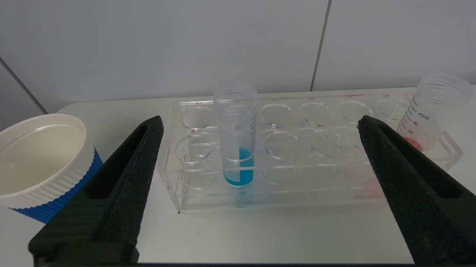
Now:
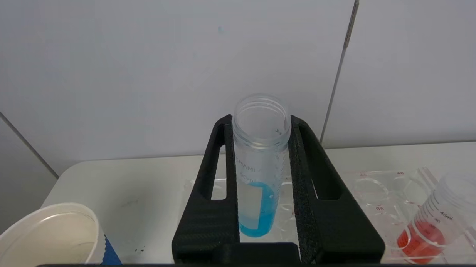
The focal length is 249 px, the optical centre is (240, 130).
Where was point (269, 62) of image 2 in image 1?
out of view
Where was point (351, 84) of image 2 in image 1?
[343, 18]
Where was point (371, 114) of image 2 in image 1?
[363, 53]
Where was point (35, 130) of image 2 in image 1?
[26, 64]
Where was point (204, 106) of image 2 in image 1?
[196, 39]
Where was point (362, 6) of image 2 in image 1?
out of view
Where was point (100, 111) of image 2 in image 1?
[91, 43]
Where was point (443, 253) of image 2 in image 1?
hidden
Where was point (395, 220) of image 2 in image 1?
hidden
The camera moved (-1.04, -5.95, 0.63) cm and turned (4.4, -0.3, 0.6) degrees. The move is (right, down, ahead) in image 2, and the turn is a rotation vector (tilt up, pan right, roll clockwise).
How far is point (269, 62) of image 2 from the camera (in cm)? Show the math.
In image 1: out of view, so can't triangulate
Estimated depth ≈ 28.0 cm
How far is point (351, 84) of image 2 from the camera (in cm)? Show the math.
In image 1: (343, 18)
Lens distortion: small
Without the rotation = (343, 18) rotated by (-4.4, 0.3, -0.6) degrees = (340, 39)
Disparity in y = 39 − 84 = -45 px
Pixels from centre = 39 − 130 = -91 px
Depth = (focal length × move down − pixels from centre × move ahead) / disparity = (249 × (-5.95) − (-91) × 0.63) / (-45) = (-1481.55 − (-57.33)) / (-45) = -1424.22 / (-45) = 31.6 cm
